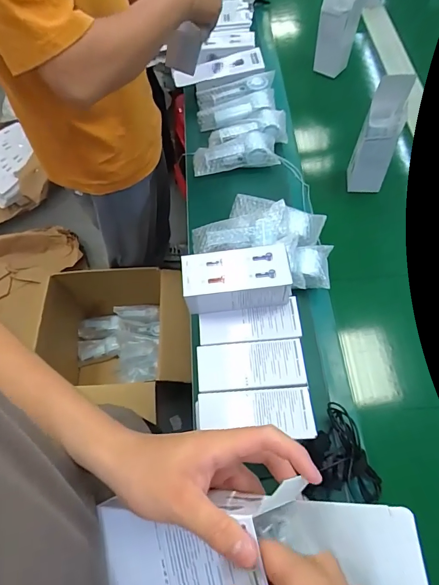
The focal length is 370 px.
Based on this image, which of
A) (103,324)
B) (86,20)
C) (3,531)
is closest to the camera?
(3,531)

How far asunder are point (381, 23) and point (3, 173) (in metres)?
1.874

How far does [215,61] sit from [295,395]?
1001 mm

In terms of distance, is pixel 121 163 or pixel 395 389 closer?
pixel 395 389

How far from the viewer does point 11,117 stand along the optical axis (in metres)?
2.144

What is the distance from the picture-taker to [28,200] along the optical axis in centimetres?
195.4

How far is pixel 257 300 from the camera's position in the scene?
59.8 cm

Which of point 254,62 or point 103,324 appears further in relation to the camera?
point 103,324

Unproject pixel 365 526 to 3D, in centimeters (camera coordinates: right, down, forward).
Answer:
(10.8, 17.3, 27.5)

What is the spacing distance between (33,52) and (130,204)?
0.632m

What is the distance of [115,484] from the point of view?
28.1cm

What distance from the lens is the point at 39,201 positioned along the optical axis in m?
1.968

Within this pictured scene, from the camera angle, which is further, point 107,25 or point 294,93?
point 294,93

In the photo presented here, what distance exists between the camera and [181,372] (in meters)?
1.099

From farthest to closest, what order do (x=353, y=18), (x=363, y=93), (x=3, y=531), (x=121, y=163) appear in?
(x=363, y=93)
(x=353, y=18)
(x=121, y=163)
(x=3, y=531)

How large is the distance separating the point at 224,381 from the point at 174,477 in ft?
0.987

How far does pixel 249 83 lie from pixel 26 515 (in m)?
1.085

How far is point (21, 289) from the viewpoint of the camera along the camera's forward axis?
1740 millimetres

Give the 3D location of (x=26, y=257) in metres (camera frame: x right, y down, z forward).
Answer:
(-0.937, -0.169, 1.808)

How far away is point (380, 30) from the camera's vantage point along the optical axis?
4.567 ft

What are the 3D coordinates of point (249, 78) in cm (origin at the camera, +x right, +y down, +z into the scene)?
(8.1, -58.7, 102.0)

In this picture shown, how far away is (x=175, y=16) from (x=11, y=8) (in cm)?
23.3

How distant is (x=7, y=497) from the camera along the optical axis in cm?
21.2
